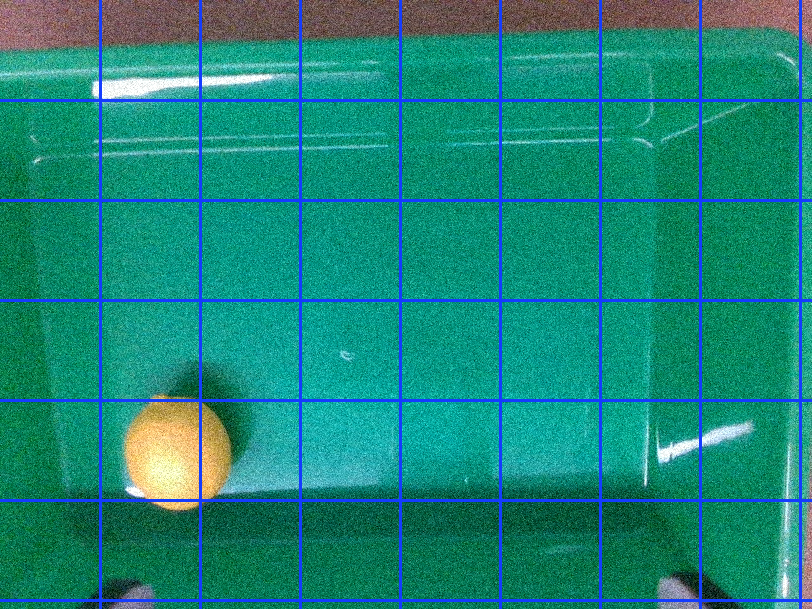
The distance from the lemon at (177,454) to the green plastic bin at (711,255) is 0.283 m.
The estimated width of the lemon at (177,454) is 0.057 m.
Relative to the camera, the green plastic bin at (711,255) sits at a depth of 0.369 m.
